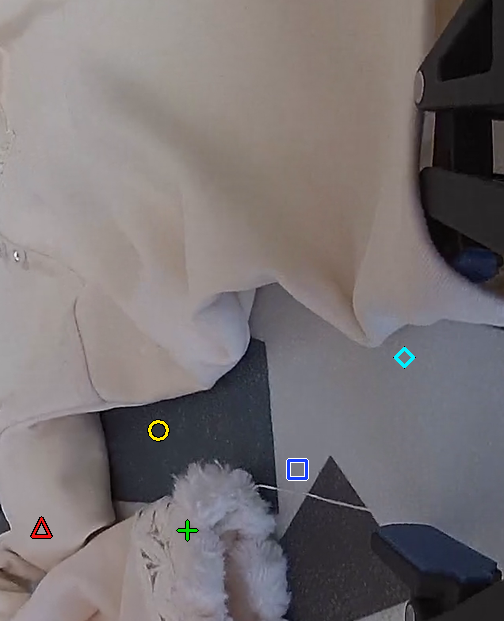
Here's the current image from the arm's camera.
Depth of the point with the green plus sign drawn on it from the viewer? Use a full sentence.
The point with the green plus sign drawn on it is at a depth of 19.1 centimeters.
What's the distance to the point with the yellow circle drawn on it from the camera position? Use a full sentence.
The camera is separated from the point with the yellow circle drawn on it by 25.9 centimeters.
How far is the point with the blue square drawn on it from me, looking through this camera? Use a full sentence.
From the lens, the point with the blue square drawn on it is about 20.0 centimeters away.
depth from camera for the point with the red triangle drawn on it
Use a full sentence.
The point with the red triangle drawn on it appears at a camera distance of 28.5 centimeters.
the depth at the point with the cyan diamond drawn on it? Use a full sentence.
The distance from the camera to the point with the cyan diamond drawn on it is 17.7 centimeters.
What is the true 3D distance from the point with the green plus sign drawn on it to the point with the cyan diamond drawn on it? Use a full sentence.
The distance of the point with the green plus sign drawn on it from the point with the cyan diamond drawn on it is about 9.3 centimeters.
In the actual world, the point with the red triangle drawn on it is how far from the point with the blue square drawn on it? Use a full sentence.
A string stretched from the point with the red triangle drawn on it to the point with the blue square drawn on it would measure 16.6 centimeters.
